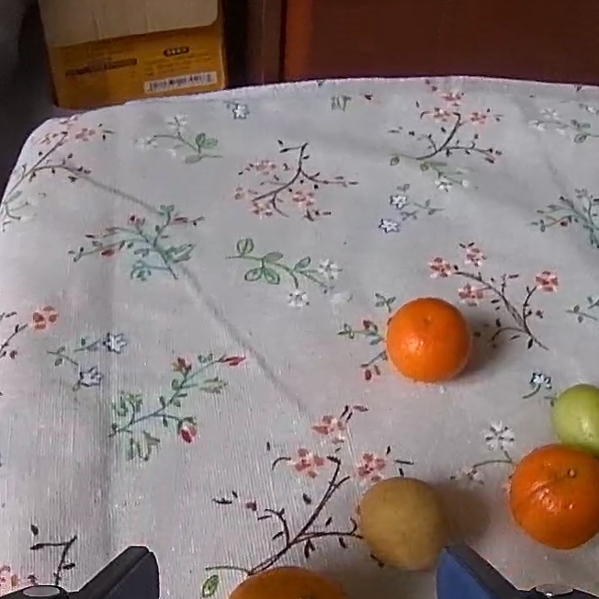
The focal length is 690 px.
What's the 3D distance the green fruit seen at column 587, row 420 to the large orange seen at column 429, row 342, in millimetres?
60 millimetres.

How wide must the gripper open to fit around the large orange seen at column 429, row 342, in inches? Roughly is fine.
1 inch.

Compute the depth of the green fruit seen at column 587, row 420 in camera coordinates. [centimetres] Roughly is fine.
22 centimetres.

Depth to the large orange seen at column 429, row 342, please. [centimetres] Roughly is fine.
23 centimetres.

